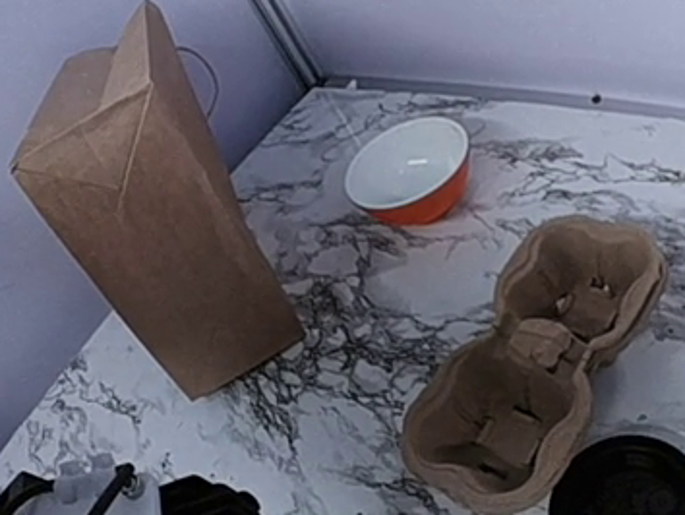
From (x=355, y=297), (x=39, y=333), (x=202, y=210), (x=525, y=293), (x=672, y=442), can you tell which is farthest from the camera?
(x=39, y=333)

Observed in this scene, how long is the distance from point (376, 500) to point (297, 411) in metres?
0.11

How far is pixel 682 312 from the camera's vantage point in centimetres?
41.6

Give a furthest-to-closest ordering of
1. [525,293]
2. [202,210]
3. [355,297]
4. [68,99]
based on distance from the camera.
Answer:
[355,297]
[68,99]
[202,210]
[525,293]

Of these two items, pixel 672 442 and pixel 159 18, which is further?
pixel 159 18

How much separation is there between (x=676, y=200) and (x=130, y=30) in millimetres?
522

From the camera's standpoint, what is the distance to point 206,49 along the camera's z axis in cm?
83.3

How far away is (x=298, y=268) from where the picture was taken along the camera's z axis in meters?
0.65

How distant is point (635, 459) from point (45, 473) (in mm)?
562

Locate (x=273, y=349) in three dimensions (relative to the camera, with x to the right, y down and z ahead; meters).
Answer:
(-0.059, 0.078, 0.569)

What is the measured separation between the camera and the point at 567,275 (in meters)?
0.45

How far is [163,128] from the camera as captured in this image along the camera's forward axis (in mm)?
436

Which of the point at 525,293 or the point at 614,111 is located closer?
the point at 525,293

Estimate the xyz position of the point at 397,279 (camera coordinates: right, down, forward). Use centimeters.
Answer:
(4.7, 1.9, 57.0)

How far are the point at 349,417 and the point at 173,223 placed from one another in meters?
0.19

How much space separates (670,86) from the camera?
0.56 metres

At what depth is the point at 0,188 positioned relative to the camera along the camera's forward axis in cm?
69.5

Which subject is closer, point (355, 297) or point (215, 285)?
point (215, 285)

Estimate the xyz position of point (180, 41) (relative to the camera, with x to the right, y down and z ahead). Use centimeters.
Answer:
(-20.8, -27.3, 80.5)

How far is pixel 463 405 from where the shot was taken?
0.41 meters

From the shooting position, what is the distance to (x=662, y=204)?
485 millimetres

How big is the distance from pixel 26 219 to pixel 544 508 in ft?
2.08

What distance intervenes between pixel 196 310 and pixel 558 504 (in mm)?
312
